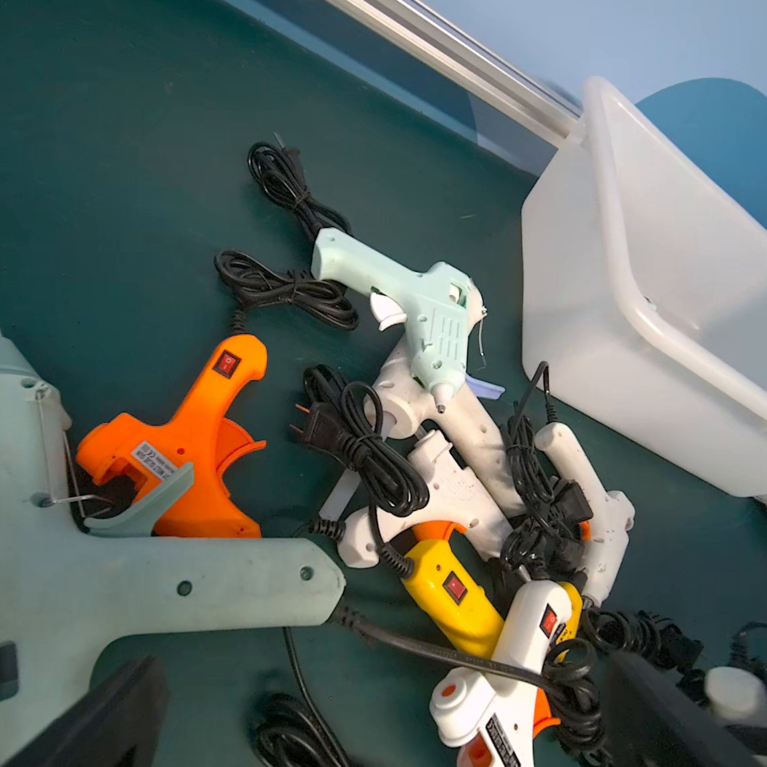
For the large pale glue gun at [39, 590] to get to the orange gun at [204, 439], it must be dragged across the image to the right.
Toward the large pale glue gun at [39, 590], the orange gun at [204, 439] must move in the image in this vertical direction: down.
